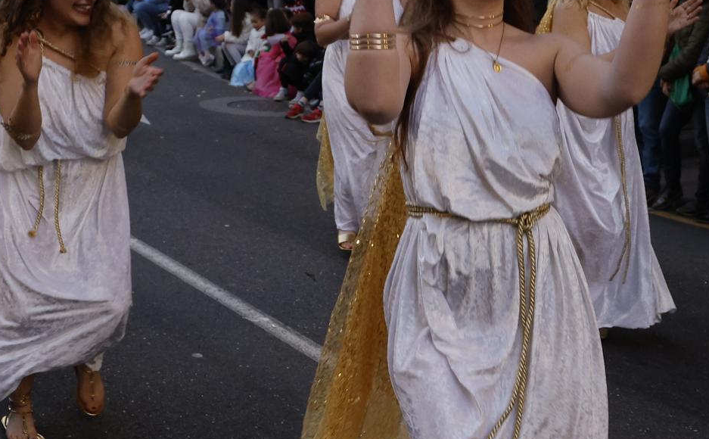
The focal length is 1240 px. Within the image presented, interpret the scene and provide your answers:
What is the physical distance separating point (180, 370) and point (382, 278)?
2301 mm

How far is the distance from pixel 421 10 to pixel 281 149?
757 centimetres

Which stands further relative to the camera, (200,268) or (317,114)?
(317,114)

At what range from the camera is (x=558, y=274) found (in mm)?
2982

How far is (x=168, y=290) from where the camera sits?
6.50 m

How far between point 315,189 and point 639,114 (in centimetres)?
246

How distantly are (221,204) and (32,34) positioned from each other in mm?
4478

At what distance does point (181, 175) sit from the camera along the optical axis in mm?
9419

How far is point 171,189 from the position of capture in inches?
352

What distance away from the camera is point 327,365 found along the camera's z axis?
11.1 ft

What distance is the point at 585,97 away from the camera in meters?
2.86

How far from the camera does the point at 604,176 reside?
223 inches

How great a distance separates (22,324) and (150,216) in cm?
380

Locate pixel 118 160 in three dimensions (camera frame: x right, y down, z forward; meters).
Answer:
(-0.87, -0.22, 4.64)

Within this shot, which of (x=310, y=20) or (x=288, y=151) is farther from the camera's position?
(x=310, y=20)

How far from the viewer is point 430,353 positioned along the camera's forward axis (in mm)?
2941

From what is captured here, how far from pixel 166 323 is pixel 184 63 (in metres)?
10.7

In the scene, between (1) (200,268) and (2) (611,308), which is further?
(1) (200,268)

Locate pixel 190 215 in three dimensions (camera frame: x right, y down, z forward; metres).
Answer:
(-1.07, -0.03, 8.17)

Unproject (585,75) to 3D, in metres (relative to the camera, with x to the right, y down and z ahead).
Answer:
(0.54, -0.34, 2.87)

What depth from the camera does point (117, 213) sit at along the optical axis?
4613mm

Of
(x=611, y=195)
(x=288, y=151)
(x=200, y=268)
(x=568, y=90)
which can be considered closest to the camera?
(x=568, y=90)

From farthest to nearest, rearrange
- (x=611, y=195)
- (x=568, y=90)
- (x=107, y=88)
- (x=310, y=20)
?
(x=310, y=20) → (x=611, y=195) → (x=107, y=88) → (x=568, y=90)
